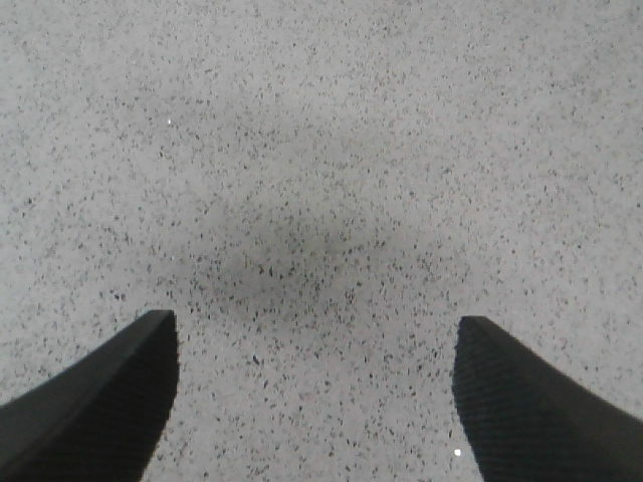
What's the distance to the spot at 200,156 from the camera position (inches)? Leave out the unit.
12.4
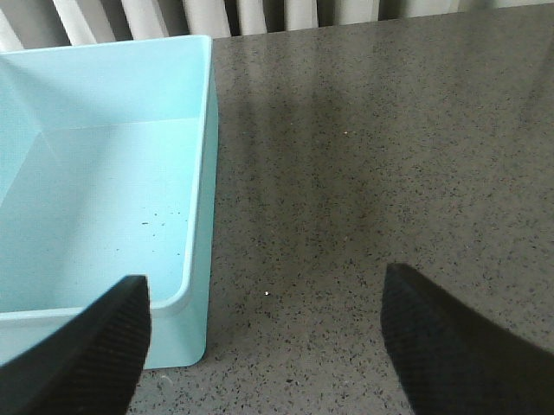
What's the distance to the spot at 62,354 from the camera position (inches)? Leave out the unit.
2.9
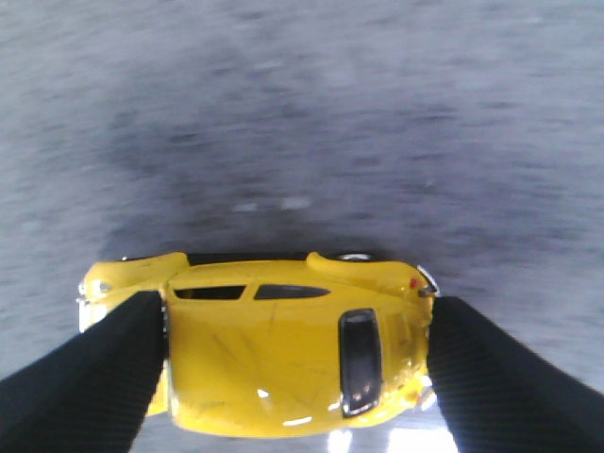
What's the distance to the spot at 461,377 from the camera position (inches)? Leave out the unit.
3.9
